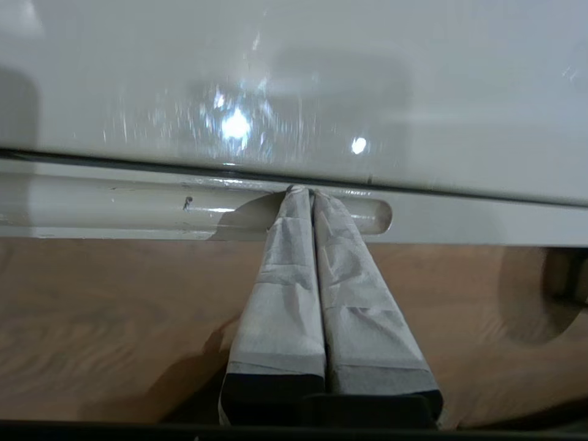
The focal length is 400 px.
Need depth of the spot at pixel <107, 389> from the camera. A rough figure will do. 0.72 m
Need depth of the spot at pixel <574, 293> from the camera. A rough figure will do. 1.25 m
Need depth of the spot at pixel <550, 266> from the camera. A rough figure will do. 1.17 m
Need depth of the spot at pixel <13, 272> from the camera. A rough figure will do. 0.61 m
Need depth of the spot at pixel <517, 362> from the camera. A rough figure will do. 1.22 m
